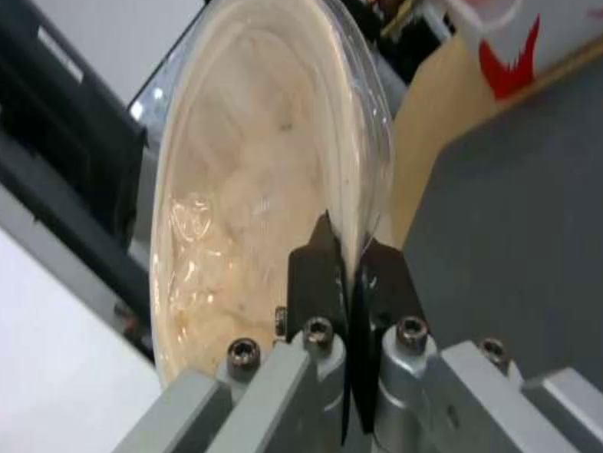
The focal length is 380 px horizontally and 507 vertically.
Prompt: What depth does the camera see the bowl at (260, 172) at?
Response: 7.2 inches.

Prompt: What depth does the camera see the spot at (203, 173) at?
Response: 7.8 inches.

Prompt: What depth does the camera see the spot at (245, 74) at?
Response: 6.6 inches.

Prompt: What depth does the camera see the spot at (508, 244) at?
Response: 15.4 inches.

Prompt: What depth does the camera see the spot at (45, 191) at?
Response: 27.8 inches.

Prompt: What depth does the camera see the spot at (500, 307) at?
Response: 14.0 inches.

